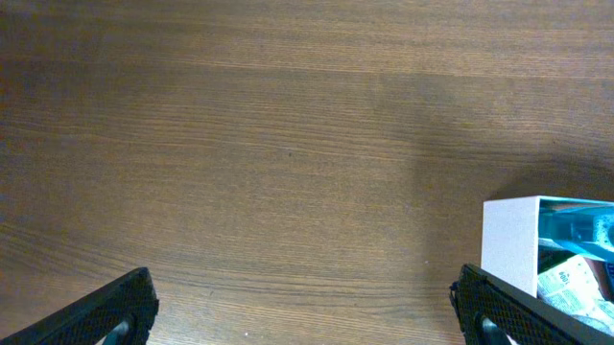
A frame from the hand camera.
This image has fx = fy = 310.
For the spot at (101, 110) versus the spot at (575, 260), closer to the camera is the spot at (575, 260).
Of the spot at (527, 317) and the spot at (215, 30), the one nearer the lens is the spot at (527, 317).
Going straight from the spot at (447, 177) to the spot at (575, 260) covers 5 inches.
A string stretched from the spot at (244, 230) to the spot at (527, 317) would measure 13 inches.
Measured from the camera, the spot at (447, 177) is 14 inches away.
